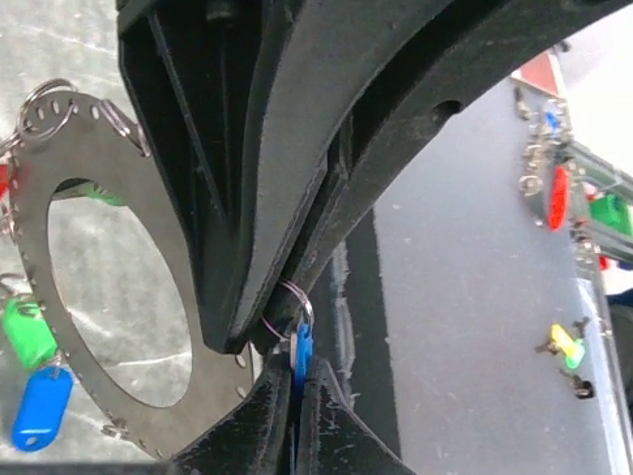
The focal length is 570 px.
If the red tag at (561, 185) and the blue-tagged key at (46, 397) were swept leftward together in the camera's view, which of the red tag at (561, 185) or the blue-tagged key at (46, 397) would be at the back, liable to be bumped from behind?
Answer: the red tag
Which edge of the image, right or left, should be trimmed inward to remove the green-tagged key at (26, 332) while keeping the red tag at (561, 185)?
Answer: left
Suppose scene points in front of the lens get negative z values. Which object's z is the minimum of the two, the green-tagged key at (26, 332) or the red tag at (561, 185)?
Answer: the red tag
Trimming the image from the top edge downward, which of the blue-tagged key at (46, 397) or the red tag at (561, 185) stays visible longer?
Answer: the blue-tagged key
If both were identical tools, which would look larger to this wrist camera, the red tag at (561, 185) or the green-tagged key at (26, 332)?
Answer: the green-tagged key
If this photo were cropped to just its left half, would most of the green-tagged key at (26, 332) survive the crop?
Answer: yes
